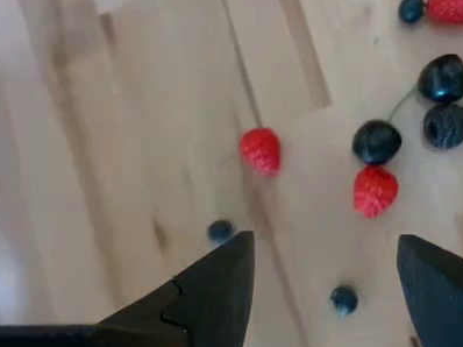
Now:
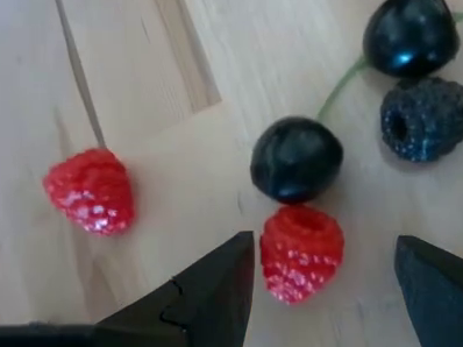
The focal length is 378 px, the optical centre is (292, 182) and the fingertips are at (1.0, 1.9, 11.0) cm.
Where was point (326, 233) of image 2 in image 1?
[390, 181]
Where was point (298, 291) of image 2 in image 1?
[373, 208]
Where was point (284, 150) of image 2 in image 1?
[371, 138]
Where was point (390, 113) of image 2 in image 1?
[429, 122]
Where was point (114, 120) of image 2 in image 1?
[269, 109]
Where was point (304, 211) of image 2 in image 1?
[378, 169]
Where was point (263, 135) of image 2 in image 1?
[360, 129]
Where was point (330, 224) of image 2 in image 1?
[392, 178]
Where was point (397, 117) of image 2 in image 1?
[432, 125]
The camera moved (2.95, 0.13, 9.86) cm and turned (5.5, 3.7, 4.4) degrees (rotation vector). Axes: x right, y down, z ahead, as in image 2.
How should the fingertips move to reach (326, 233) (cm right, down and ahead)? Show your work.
In image 1: (390, 181)
Lens distortion: small
Corrected for the turn = (390, 181) rotated by (-5.5, -3.7, -4.4) degrees = (366, 211)
Shift in x = 366 - 326 = 40 px
Pixels from centre = 366 - 292 = 74 px
Depth = (focal length * move right - pixels from centre * move ahead) / shift = (378 * 2.95 - 74 * 9.86) / 40 = (1115.1 - 729.64) / 40 = 385.46 / 40 = 9.6 cm
Right of the camera = (x - centre x) * depth / focal length = (326 - 292) * 9.6 / 378 = 0.9 cm
Down from the camera = (y - centre y) * depth / focal length = (233 - 182) * 9.6 / 378 = 1.3 cm
From the fingertips = (right, down, depth) - fingertips = (0.9, 1.3, 9.6) - (1.0, 1.9, 11.0) = (-0.1, -0.6, -1.4) cm
Would the fingertips close on that exact spot? yes
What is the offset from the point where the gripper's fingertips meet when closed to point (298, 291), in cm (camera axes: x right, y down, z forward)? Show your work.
In image 1: (373, 208)
Lens distortion: small
Corrected for the turn = (373, 208) rotated by (-5.5, -3.7, -4.4) degrees = (352, 239)
Shift in x = 352 - 298 = 54 px
Pixels from centre = 352 - 292 = 60 px
Depth = (focal length * move right - pixels from centre * move ahead) / shift = (378 * 2.95 - 60 * 9.86) / 54 = (1115.1 - 591.6) / 54 = 523.5 / 54 = 9.7 cm
Right of the camera = (x - centre x) * depth / focal length = (298 - 292) * 9.7 / 378 = 0.2 cm
Down from the camera = (y - centre y) * depth / focal length = (291 - 182) * 9.7 / 378 = 2.8 cm
From the fingertips = (right, down, depth) - fingertips = (0.2, 2.8, 9.7) - (1.0, 1.9, 11.0) = (-0.8, 0.9, -1.3) cm
Would the fingertips close on that exact spot? yes
